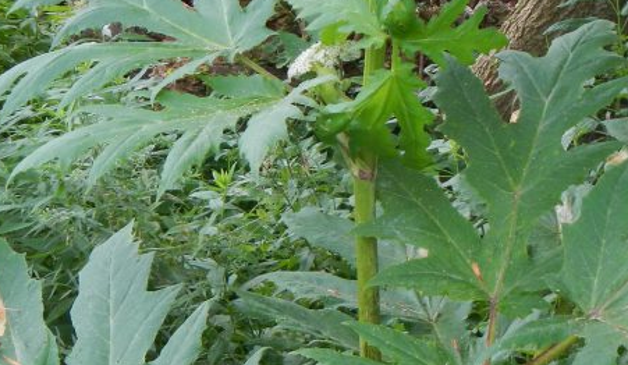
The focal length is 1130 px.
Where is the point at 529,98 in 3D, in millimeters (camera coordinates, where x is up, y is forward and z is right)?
(128, 1715, 329)

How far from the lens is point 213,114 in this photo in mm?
1611

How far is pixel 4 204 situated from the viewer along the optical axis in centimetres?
238

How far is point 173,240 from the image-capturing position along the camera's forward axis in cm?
249

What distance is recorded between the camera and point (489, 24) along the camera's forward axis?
3.94 meters

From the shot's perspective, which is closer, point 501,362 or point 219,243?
point 501,362

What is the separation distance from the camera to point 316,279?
197cm

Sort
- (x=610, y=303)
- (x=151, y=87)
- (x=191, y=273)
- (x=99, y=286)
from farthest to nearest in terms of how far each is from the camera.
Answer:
(x=151, y=87) → (x=191, y=273) → (x=99, y=286) → (x=610, y=303)

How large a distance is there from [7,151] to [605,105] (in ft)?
4.61

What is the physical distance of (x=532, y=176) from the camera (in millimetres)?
1638

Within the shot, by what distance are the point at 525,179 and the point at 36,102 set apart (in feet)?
5.58

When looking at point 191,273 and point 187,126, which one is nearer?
point 187,126

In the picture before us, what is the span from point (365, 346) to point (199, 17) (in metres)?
0.59

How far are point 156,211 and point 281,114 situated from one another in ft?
3.81

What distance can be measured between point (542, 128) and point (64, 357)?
3.44 ft

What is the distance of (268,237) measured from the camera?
8.19ft

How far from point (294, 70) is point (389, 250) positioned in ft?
1.38

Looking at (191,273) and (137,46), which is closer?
(137,46)

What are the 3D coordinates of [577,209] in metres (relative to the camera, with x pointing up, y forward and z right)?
(-0.05, 2.03, 0.47)

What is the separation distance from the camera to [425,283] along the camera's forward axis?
61.3 inches

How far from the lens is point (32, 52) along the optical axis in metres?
3.30

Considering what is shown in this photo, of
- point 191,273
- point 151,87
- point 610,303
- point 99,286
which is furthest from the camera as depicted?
point 151,87

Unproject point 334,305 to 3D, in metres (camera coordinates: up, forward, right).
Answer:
(-0.25, 2.27, 0.04)
